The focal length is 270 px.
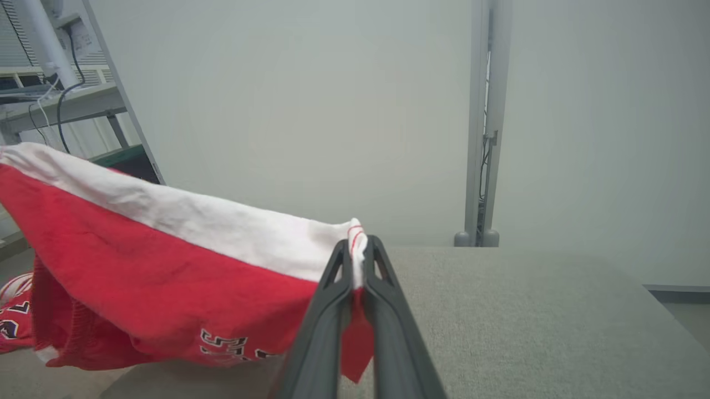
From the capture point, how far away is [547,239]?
2.327 feet

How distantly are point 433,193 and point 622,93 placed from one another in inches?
16.71

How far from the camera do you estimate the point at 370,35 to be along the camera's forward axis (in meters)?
0.583

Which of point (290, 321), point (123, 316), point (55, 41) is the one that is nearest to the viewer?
point (290, 321)

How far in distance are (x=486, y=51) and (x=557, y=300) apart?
50.4 centimetres

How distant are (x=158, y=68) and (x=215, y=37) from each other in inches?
8.16

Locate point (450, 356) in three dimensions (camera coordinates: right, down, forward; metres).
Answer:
(0.098, 0.138, 0.279)

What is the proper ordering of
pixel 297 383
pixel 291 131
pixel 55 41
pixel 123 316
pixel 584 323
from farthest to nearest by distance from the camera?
1. pixel 55 41
2. pixel 291 131
3. pixel 584 323
4. pixel 123 316
5. pixel 297 383

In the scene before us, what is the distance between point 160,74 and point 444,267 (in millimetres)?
874

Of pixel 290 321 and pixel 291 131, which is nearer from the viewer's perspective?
pixel 290 321

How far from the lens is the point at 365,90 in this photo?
0.638 metres

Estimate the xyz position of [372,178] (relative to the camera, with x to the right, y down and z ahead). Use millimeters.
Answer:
(47, -118, 733)

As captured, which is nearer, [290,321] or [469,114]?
[290,321]

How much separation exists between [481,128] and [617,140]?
28.0cm

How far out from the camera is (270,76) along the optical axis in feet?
2.202

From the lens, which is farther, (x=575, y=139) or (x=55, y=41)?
(x=55, y=41)

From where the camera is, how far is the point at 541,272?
0.387 metres

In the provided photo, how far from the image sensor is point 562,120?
0.576 meters

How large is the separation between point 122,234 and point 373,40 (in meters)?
0.615

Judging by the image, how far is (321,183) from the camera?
30.48 inches

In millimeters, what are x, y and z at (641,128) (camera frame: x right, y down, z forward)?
(594, -195, 539)

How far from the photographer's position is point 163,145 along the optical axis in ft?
2.754

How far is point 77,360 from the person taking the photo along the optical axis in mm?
210
